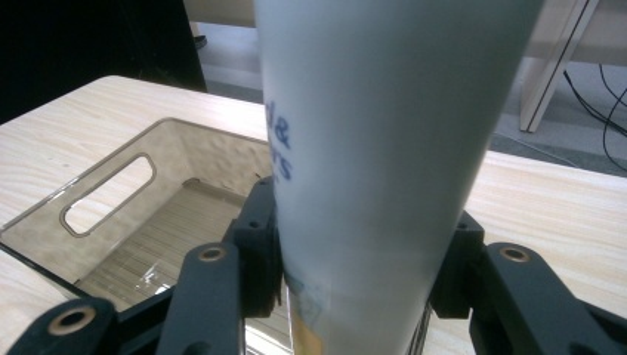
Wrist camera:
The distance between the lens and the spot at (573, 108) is 149.4 centimeters.
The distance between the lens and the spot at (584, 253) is 25.3 centimeters.
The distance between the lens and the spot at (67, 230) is 24.2 centimeters.
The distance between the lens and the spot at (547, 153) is 129.3 centimeters.
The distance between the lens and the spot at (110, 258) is 27.6 centimeters.
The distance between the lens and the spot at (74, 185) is 23.8 centimeters.
